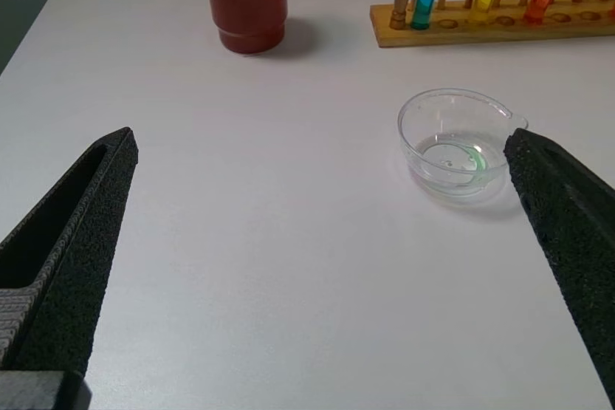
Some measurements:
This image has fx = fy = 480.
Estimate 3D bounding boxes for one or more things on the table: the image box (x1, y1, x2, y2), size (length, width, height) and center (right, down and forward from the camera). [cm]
- clear glass bowl: [398, 89, 528, 201]; [8.7, 8.3, 3.9]; [11.0, -4.6, 36.6] cm

